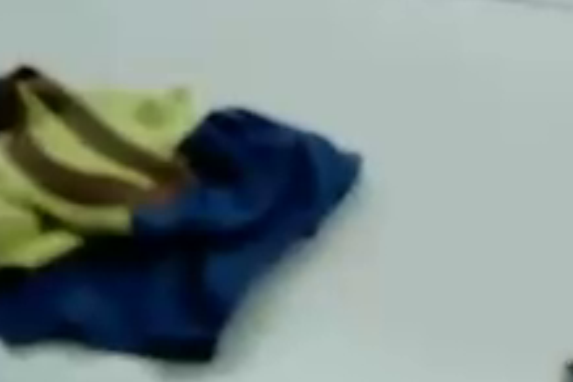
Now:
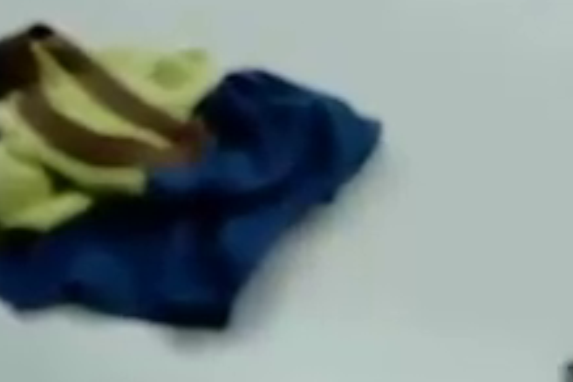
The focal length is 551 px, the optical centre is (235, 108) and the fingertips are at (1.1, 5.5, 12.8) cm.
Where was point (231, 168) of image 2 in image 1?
[214, 205]
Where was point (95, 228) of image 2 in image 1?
[83, 266]
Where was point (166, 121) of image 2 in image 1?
[150, 161]
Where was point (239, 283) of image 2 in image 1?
[224, 317]
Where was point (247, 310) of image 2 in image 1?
[233, 342]
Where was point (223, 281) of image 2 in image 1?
[209, 315]
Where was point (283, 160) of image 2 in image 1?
[265, 196]
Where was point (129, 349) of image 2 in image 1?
out of view
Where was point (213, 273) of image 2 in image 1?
[199, 307]
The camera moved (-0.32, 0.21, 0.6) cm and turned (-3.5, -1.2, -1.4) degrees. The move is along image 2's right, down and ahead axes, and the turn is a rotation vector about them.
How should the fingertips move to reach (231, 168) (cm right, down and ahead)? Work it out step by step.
Same point in image 1: (214, 205)
Lens distortion: small
Without the rotation = (214, 205) rotated by (3.5, 1.2, 1.4) degrees = (224, 170)
Disparity in x = 224 − 231 = -7 px, too small to triangulate
Estimated depth ≈ 24.3 cm
Right of the camera = (x − centre x) × depth ÷ focal length = (231 − 235) × 24.3 ÷ 551 = -0.2 cm
Down from the camera = (y − centre y) × depth ÷ focal length = (168 − 108) × 24.3 ÷ 551 = 2.6 cm
From the fingertips = (right, down, depth) − fingertips = (-0.2, 2.6, 24.3) − (1.1, 5.5, 12.8) = (-1.3, -2.9, 11.5) cm
Between the fingers? no
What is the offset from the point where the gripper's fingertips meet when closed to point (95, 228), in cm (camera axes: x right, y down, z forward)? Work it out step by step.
Same point in image 1: (83, 266)
Lens distortion: too large to triangulate
Estimated depth ≈ 25.2 cm
Right of the camera ≈ -6.7 cm
Down from the camera ≈ 5.7 cm
From the fingertips = (right, down, depth) − fingertips = (-6.7, 5.7, 25.2) − (1.1, 5.5, 12.8) = (-7.8, 0.2, 12.4) cm
Between the fingers? no
